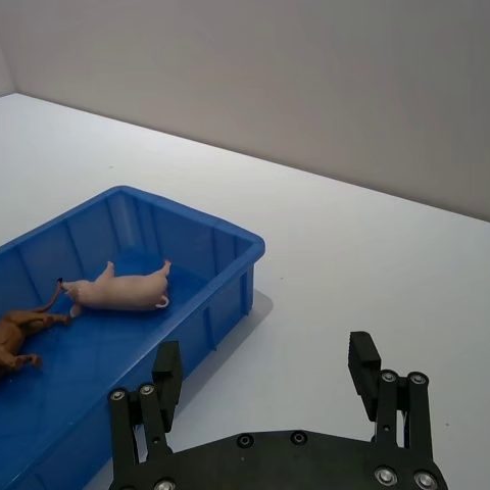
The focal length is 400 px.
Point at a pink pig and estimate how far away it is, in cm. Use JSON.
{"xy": [129, 293], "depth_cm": 34.6}
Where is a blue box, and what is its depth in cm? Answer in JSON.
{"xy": [29, 433], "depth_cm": 27.6}
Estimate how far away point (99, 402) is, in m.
0.218
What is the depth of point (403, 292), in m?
0.384
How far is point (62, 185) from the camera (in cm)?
55.6
